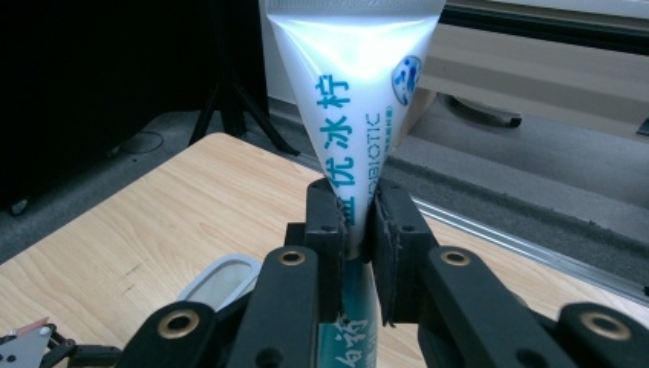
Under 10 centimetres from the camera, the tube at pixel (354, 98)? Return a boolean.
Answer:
true
